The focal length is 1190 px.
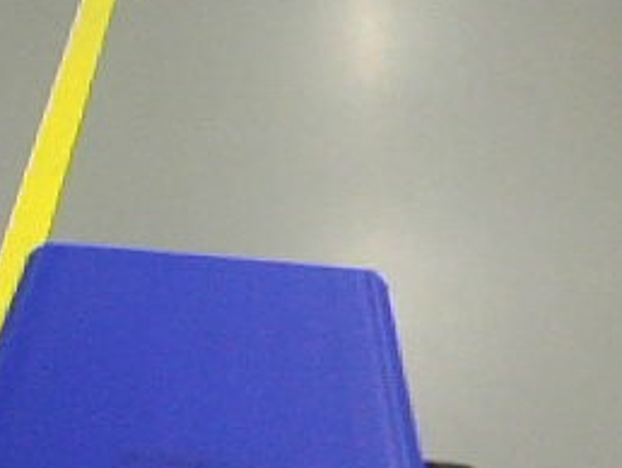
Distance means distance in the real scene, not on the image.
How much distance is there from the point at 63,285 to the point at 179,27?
1911 mm

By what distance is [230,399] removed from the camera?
0.416 ft

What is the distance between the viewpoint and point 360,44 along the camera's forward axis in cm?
204.8

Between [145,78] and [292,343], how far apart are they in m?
1.789

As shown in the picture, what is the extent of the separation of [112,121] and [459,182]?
52.9cm

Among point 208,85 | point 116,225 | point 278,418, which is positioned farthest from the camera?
point 208,85

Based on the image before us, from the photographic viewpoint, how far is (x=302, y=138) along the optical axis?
183.1 centimetres

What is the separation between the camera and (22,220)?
1.612m

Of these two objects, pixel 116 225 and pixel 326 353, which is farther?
pixel 116 225

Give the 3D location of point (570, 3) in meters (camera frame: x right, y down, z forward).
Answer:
(0.463, -0.416, 2.230)

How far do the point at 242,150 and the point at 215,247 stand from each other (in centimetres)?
22.6

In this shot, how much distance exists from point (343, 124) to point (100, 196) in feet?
1.383

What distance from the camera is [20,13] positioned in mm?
1981

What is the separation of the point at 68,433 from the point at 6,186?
159.7 centimetres

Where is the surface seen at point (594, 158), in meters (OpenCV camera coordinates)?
(0.431, -0.116, 1.895)

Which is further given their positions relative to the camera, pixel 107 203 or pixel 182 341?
pixel 107 203

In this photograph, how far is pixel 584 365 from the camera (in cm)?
155.9

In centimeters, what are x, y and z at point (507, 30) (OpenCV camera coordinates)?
(33.9, -35.5, 214.0)

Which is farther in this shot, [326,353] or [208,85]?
[208,85]

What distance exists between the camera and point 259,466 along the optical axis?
0.114 metres

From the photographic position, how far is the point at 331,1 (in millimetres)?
2139

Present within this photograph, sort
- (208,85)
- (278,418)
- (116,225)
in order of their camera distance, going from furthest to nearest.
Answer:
1. (208,85)
2. (116,225)
3. (278,418)

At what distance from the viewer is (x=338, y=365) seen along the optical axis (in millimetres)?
135
